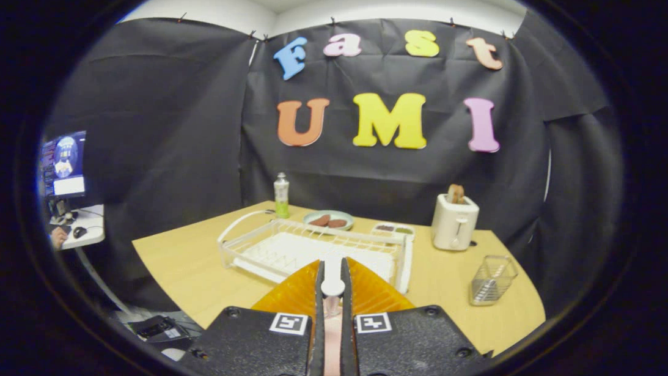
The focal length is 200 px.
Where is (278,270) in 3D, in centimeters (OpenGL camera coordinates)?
(-10.0, -17.3, -32.0)

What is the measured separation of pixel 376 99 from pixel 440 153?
1.410ft

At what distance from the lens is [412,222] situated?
34.61 inches

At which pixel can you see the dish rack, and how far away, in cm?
(280, 246), 53.5 cm

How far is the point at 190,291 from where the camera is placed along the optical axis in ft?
0.833

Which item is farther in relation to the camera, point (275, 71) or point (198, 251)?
point (275, 71)

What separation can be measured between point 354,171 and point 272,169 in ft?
1.527

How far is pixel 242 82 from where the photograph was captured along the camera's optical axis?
101.2 centimetres

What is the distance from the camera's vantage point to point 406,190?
874 mm

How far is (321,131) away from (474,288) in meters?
0.981

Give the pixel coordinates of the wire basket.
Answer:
[492, 279]

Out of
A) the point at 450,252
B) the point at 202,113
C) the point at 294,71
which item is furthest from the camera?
the point at 294,71

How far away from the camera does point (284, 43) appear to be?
3.126 feet

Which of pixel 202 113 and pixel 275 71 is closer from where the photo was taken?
pixel 202 113

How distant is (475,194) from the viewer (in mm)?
758

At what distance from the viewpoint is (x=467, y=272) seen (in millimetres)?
370

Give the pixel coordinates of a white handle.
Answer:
(332, 273)

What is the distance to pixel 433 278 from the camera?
0.376 metres

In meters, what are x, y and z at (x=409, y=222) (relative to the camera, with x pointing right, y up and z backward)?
(0.362, -0.193, -0.883)

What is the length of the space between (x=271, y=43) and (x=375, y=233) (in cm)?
153.6

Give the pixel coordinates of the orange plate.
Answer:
(292, 293)
